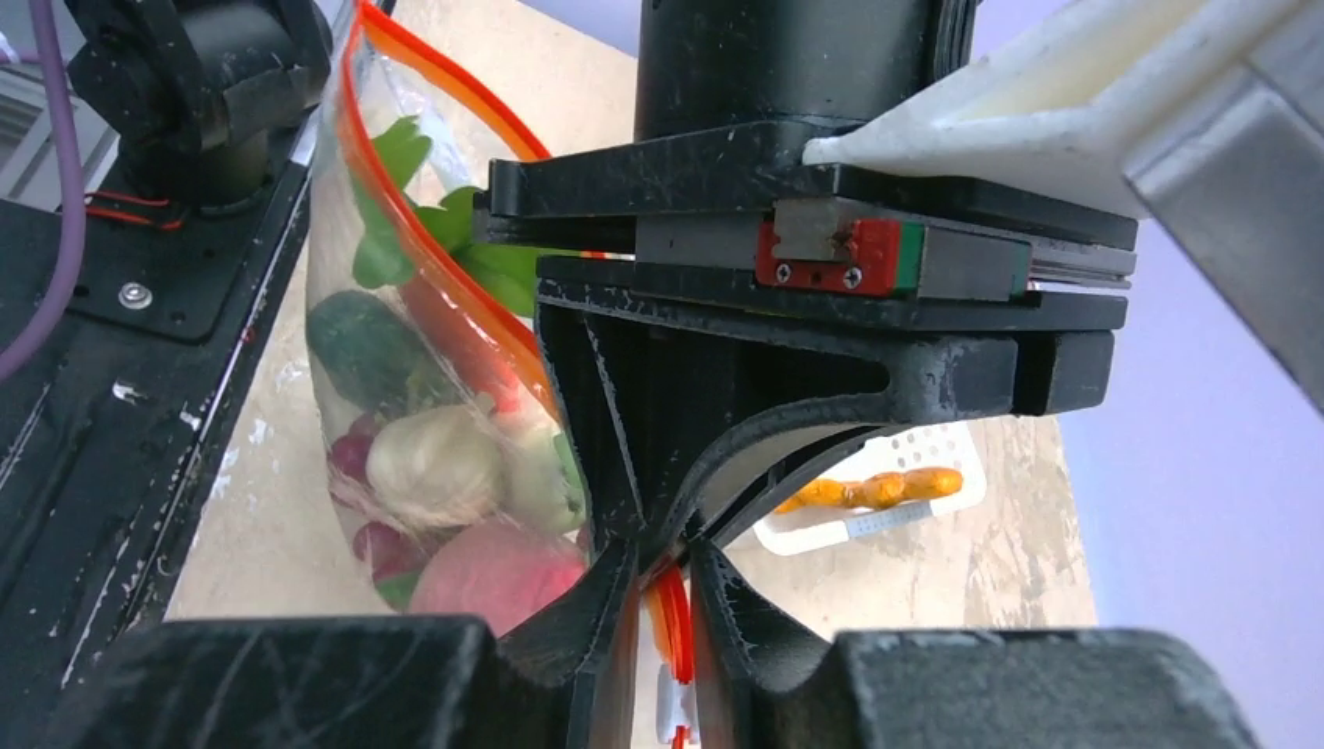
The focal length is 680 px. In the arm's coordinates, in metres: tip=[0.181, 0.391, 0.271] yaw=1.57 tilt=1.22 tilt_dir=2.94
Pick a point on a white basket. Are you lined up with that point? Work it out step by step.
White basket: at (950, 451)
Spot straight below the gripper: (663, 549)
Error right in the picture ≈ 0.341 m
Error up in the picture ≈ 0.134 m
Picture right, in the arm's axes = (cos(yaw), sin(yaw)) = (cos(1.57), sin(1.57)) = (0.001, 1.000)
Picture up, in the arm's axes = (-sin(yaw), cos(yaw)) = (-1.000, 0.001)
Move = error right * picture right + error up * picture up = 0.341 * (0.001, 1.000) + 0.134 * (-1.000, 0.001) = (-0.134, 0.341) m
New position = tip + move = (0.181, 0.391) + (-0.134, 0.341) = (0.047, 0.732) m
Length of the move = sqrt((-0.134)^2 + 0.341^2) = 0.366 m
Lined up (within 0.02 m)? 0.366 >= 0.02, so no
